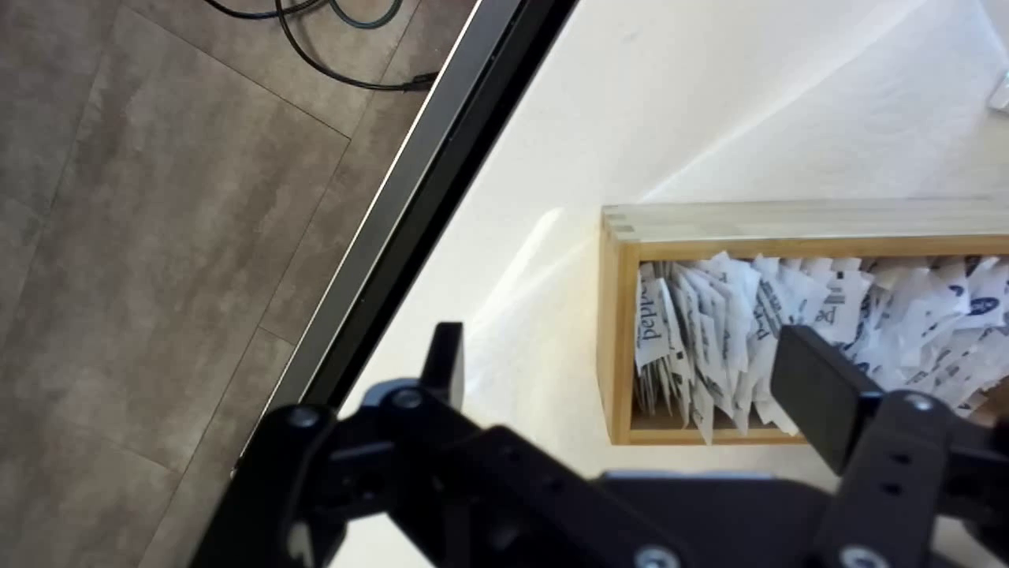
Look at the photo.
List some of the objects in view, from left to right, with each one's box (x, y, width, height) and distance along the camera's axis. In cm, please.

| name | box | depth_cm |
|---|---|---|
| black cable | [274, 0, 163, 92] | 105.9 |
| wooden box | [597, 200, 412, 244] | 21.0 |
| white paper packet | [691, 381, 23, 65] | 22.3 |
| white paper packet | [779, 266, 50, 59] | 20.2 |
| white paper packet | [812, 271, 59, 73] | 20.7 |
| white paper packet | [831, 258, 31, 13] | 20.5 |
| white paper packet | [934, 256, 36, 58] | 21.4 |

